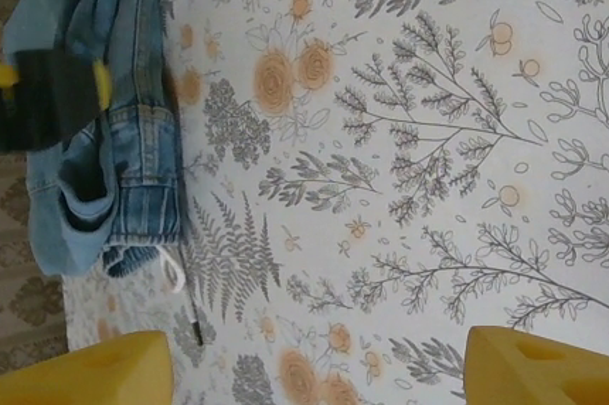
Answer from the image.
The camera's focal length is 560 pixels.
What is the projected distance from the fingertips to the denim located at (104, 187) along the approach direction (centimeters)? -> 30.6 centimeters.
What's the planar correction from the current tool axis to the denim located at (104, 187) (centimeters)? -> Left 16.0 centimeters / down 14.1 centimeters.
